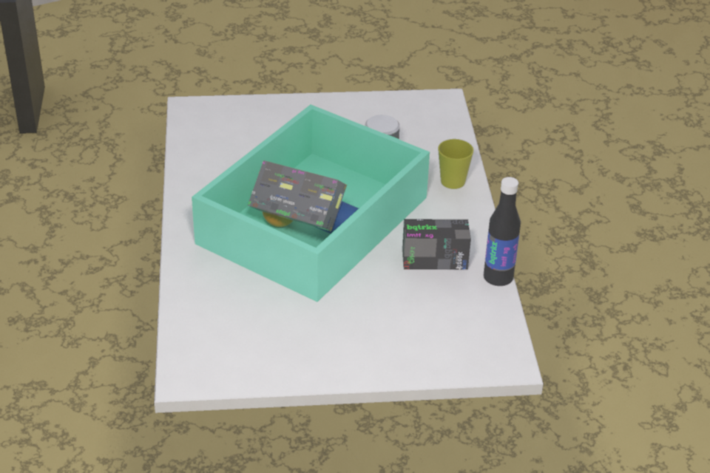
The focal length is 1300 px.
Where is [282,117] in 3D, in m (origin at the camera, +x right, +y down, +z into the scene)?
(-0.166, -0.272, 2.959)

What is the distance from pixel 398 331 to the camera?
242.1cm

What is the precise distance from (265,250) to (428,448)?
2.894ft

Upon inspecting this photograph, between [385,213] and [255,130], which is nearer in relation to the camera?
[385,213]

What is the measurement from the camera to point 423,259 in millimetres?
2541

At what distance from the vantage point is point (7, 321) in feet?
11.294

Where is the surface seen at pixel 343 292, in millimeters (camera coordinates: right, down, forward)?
(-22, 107, 2502)

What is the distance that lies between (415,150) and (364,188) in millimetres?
155

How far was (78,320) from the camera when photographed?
3.453 metres

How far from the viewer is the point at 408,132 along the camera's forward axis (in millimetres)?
2923

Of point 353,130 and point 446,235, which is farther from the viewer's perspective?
point 353,130

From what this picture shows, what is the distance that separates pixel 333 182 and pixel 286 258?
0.173 meters

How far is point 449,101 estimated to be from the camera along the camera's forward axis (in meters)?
3.024

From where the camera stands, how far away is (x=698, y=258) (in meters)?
3.711

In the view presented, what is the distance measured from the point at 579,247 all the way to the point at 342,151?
1.179 meters

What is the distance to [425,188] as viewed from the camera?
271.4cm

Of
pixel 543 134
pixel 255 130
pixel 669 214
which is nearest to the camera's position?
pixel 255 130

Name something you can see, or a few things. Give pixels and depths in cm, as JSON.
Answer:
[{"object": "box", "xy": [297, 195], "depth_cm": 252.9}, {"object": "cup", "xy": [454, 162], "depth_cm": 270.7}]
